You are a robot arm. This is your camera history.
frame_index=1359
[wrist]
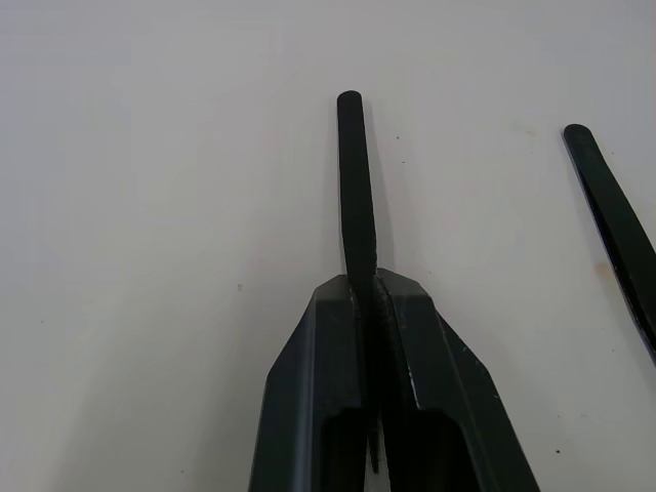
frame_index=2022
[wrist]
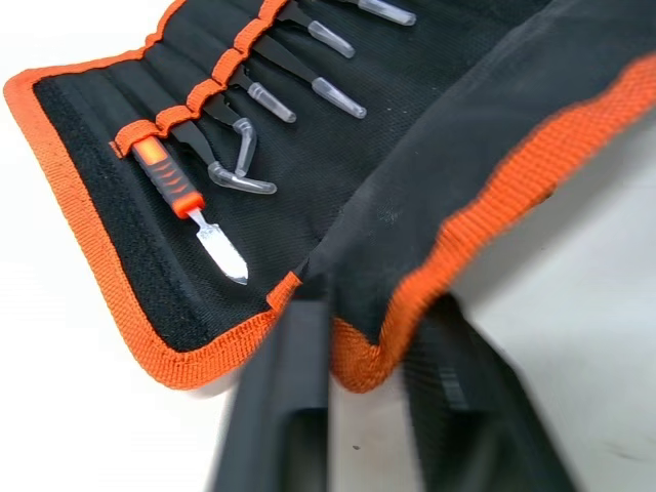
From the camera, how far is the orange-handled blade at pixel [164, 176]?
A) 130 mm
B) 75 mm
A
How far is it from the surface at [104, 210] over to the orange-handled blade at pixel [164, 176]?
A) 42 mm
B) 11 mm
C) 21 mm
C
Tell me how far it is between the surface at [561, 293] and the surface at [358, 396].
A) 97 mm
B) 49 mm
B
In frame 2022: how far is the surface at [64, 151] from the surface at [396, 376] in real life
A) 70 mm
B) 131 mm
B
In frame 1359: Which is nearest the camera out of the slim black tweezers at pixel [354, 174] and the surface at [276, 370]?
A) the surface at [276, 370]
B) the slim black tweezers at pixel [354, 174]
A
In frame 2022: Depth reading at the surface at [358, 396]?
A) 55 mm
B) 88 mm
B
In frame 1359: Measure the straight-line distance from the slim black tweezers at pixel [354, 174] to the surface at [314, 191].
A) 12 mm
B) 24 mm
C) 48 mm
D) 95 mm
A
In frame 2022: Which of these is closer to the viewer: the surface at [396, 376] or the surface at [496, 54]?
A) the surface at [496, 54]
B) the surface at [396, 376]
B
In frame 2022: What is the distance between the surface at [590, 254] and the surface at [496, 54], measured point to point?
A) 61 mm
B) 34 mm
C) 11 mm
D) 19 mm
A
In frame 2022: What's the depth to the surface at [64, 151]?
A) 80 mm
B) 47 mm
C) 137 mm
C
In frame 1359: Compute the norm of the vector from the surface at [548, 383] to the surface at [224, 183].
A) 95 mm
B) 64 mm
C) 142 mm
A
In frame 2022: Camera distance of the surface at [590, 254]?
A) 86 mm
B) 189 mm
A
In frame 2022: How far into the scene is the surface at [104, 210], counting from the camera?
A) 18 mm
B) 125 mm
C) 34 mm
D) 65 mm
B
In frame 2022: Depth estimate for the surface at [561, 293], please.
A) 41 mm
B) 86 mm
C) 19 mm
B
